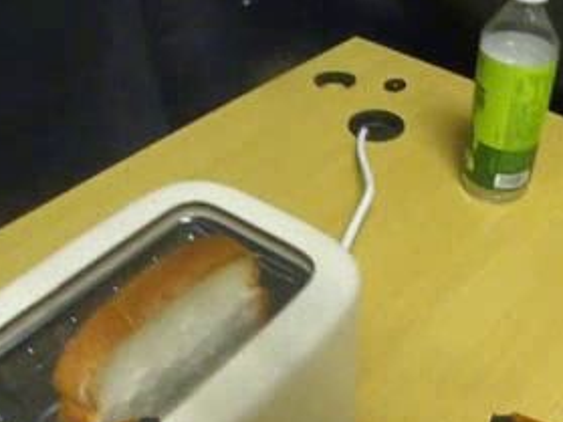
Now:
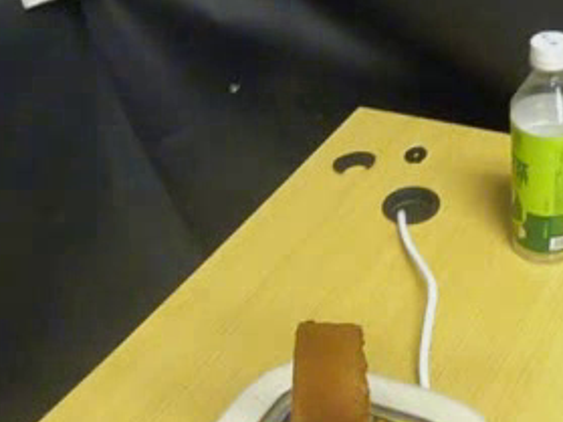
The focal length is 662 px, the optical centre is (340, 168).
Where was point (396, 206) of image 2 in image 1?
[361, 124]
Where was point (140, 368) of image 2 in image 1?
[70, 220]
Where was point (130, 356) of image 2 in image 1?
[65, 208]
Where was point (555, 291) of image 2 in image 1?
[491, 228]
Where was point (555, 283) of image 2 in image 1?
[493, 221]
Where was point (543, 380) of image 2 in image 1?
[442, 298]
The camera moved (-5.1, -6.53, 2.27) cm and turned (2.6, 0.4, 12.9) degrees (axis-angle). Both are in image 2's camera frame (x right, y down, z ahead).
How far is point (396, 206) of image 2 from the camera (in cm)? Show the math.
Match in image 1: (361, 124)
Lens distortion: too large to triangulate
Estimated depth ≈ 64.3 cm
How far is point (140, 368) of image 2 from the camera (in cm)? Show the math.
Match in image 1: (70, 220)
Lens distortion: too large to triangulate
Estimated depth ≈ 52.1 cm
